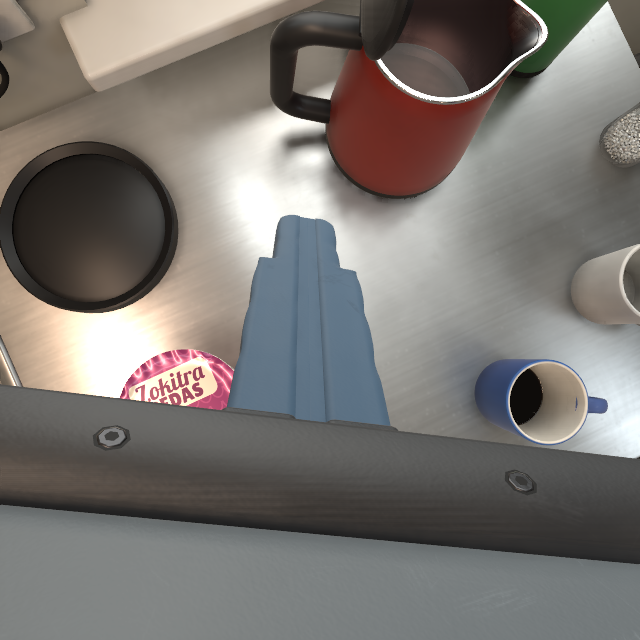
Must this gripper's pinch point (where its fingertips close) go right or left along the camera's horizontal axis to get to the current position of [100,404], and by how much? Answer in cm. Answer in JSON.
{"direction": "left", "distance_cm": 2.5}

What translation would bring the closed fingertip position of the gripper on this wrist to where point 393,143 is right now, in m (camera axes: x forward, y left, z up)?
(0.258, -0.072, 0.128)

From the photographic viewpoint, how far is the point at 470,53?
0.504 meters

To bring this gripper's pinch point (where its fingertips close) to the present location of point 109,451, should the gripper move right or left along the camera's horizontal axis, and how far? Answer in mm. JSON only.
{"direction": "left", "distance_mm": 21}

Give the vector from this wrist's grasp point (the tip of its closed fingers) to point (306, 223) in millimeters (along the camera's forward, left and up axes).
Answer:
(-12, -2, 7)

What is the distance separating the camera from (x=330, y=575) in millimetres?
58

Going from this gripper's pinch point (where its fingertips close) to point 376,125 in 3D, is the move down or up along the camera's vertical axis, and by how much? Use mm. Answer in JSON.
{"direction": "up", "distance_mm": 140}

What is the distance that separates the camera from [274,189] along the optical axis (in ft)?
1.906

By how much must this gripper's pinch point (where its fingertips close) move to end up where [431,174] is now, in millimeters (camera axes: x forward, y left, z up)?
(320, -119, 117)

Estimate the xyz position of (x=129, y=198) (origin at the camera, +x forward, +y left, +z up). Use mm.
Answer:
(557, 203, 129)

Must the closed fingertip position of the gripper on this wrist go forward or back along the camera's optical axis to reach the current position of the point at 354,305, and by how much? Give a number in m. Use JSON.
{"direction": "back", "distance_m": 0.065}

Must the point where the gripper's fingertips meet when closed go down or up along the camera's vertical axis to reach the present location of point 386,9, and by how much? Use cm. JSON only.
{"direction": "up", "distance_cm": 15.6}

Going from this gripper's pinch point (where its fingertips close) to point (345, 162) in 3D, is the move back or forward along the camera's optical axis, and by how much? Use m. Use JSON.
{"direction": "forward", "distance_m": 0.344}

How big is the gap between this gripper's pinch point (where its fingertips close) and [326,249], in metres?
0.035

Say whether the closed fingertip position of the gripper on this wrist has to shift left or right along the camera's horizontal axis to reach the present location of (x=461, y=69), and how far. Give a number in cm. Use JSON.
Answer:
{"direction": "right", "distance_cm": 15.3}

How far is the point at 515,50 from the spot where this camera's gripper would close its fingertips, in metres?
0.330

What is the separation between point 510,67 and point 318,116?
0.677 feet

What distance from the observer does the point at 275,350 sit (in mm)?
115

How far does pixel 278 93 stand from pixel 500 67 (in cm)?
20.0

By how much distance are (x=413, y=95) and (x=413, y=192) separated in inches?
7.10
